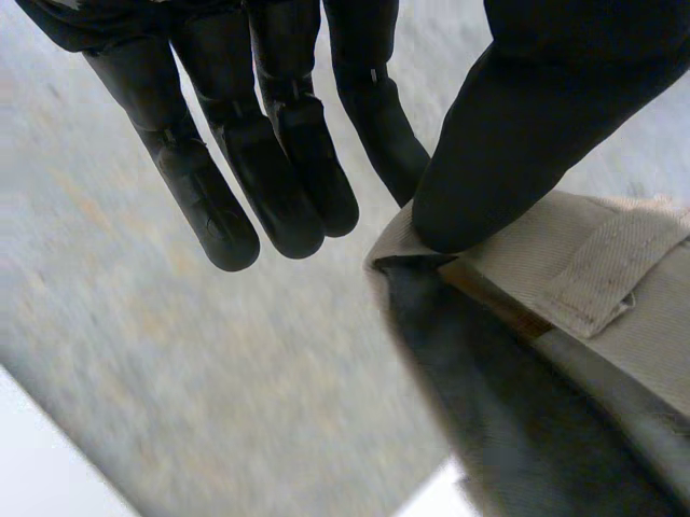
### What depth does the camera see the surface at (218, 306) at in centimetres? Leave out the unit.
56.8

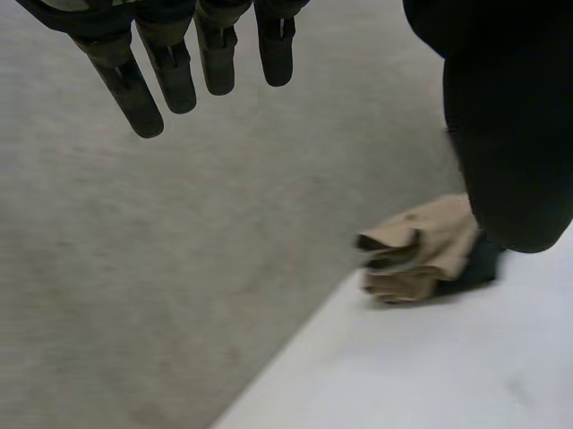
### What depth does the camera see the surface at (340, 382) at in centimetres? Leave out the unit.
53.6

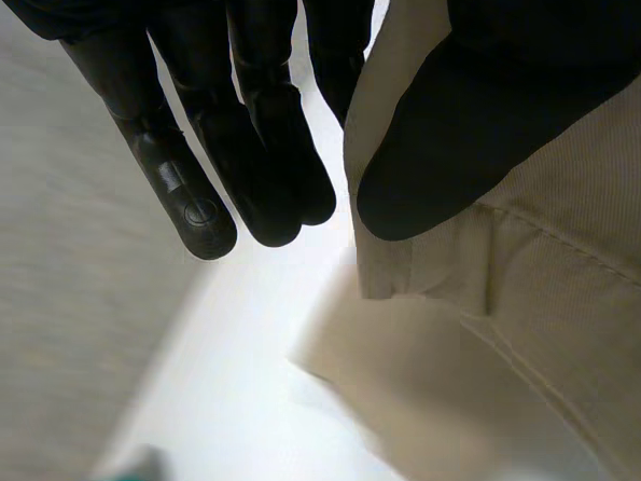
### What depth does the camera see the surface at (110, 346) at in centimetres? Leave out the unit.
61.4

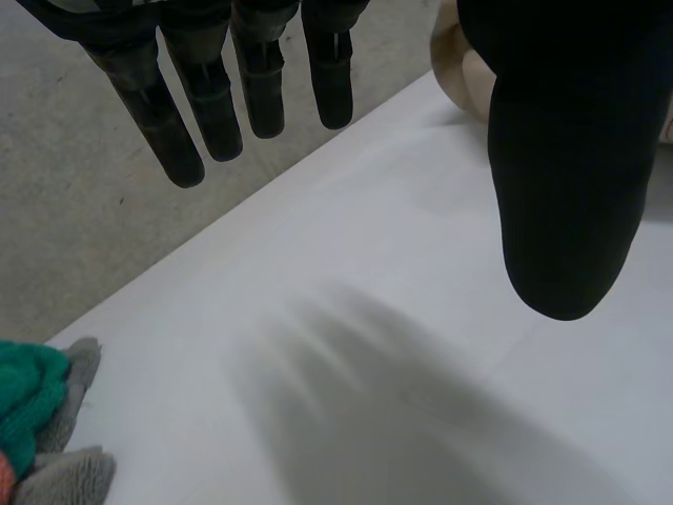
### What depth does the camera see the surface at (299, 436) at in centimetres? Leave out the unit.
19.9

